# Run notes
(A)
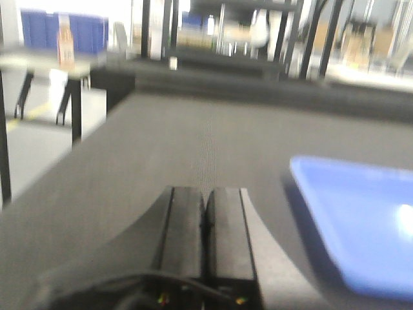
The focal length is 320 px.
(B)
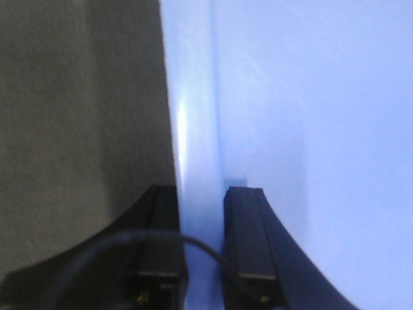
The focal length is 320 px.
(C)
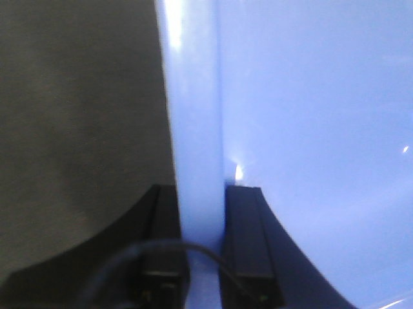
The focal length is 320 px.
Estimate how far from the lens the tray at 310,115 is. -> around 16 centimeters
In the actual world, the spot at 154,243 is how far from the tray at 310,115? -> around 11 centimeters
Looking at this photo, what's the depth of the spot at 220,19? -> around 14 centimeters
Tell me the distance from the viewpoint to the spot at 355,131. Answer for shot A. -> around 82 centimeters
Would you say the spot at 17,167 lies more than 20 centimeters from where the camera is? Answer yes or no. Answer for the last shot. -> yes
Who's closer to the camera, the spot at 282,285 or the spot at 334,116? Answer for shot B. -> the spot at 282,285
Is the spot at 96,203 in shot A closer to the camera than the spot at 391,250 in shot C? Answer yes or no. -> no
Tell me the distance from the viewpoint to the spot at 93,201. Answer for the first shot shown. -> around 40 centimeters
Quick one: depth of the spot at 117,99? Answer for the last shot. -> around 33 centimeters
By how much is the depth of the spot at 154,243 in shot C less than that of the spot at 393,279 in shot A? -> 21 centimeters
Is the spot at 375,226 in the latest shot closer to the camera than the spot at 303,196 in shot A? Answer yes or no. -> yes
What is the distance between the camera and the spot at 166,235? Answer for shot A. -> around 8 centimeters
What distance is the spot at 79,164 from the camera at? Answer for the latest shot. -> around 31 centimeters
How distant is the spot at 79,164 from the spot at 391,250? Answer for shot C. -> around 26 centimeters
